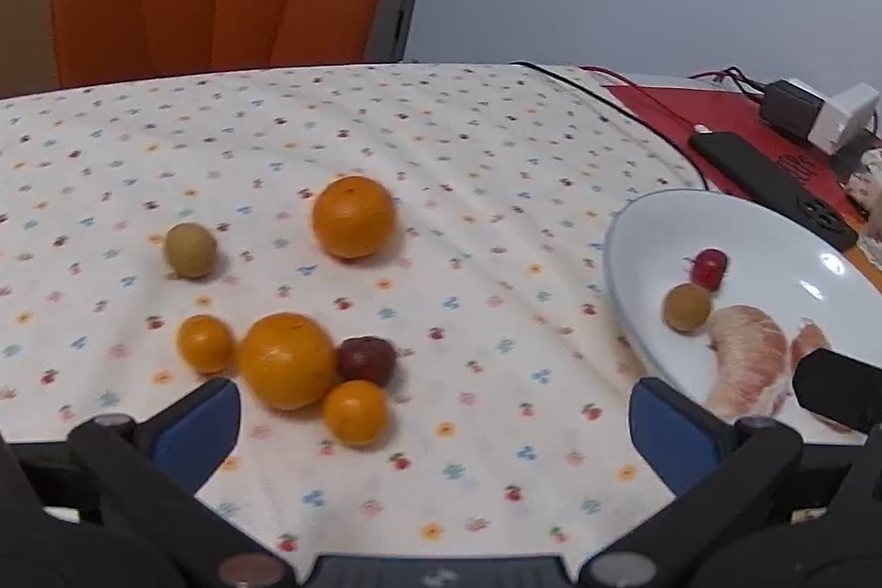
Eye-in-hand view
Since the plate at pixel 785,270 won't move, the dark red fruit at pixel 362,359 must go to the right in the image to meet it.
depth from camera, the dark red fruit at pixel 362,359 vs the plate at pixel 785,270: closer
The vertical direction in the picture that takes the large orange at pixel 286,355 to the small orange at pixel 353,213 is up.
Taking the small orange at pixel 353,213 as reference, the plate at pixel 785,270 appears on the right side in the photo.
